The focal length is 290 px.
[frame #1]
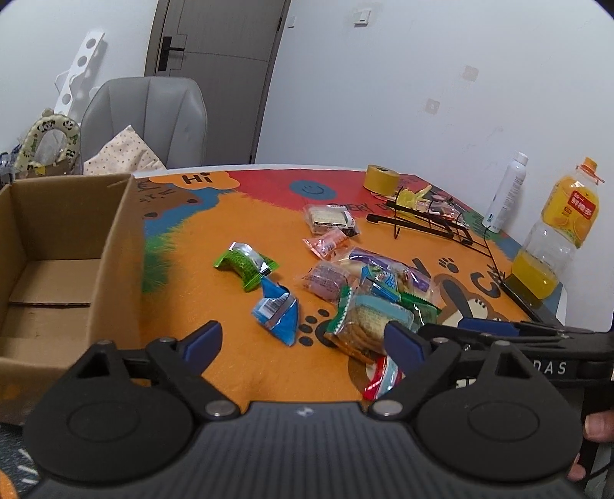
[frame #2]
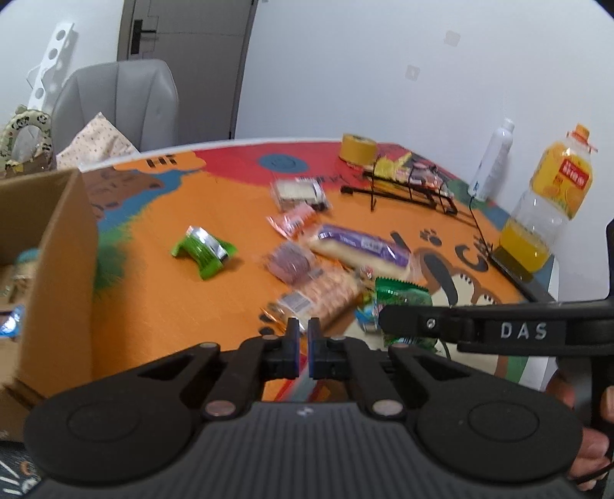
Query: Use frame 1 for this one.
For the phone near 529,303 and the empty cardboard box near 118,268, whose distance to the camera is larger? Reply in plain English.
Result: Of the pair the phone near 529,303 and the empty cardboard box near 118,268, the one farther out is the phone.
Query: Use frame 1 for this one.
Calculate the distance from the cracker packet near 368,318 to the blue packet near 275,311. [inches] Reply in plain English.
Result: Measured in 3D, the distance from the cracker packet near 368,318 to the blue packet near 275,311 is 3.1in.
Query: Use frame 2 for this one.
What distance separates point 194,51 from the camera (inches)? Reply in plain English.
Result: The camera's distance to point 194,51 comes out to 55.1in.
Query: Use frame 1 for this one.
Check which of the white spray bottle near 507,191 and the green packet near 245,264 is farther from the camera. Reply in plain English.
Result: As for the white spray bottle near 507,191 and the green packet near 245,264, the farther away is the white spray bottle.
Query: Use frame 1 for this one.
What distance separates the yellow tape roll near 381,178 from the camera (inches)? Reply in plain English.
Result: The yellow tape roll near 381,178 sits 23.9in from the camera.
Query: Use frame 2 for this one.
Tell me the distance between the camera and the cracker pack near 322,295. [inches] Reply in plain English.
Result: The cracker pack near 322,295 lies at roughly 9.7in from the camera.
